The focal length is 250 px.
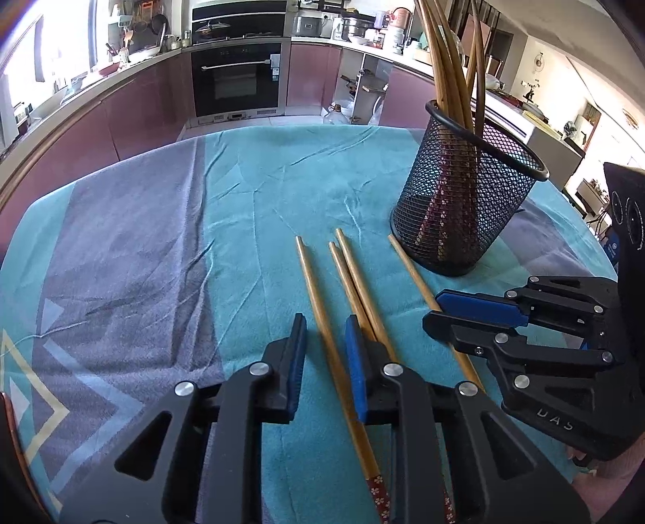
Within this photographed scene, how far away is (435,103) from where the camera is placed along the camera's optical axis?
124 millimetres

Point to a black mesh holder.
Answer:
[464,202]

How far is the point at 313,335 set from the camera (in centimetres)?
12.7

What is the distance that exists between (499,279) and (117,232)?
31.0cm

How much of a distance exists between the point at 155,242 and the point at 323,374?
0.141 meters

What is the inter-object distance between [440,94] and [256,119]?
221.8cm

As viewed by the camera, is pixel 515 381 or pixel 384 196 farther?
pixel 384 196

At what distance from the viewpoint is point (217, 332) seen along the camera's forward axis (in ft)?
0.389

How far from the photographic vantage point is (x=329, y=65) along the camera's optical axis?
64.33 inches

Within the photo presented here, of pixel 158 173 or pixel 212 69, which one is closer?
pixel 158 173

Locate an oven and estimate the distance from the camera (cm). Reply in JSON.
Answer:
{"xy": [238, 81], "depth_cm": 158.4}

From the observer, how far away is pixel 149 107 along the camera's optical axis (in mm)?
891

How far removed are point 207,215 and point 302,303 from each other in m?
0.098

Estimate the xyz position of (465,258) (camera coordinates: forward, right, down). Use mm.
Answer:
(152, 96, -1)

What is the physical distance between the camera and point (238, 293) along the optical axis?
0.135 m

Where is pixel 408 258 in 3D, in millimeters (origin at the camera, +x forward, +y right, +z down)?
(167, 59, -2)

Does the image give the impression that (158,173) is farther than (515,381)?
Yes

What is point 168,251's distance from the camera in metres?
0.144

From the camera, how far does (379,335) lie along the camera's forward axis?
0.125 metres
